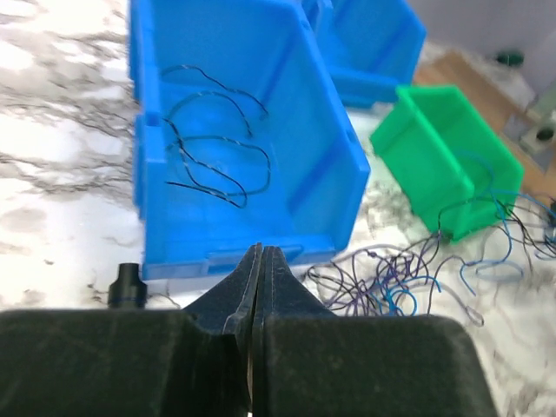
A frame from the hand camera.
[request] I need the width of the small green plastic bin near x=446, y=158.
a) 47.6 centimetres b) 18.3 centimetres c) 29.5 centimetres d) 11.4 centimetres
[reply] b) 18.3 centimetres
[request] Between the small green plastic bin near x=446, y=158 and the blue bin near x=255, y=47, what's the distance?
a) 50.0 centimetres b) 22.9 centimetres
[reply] b) 22.9 centimetres
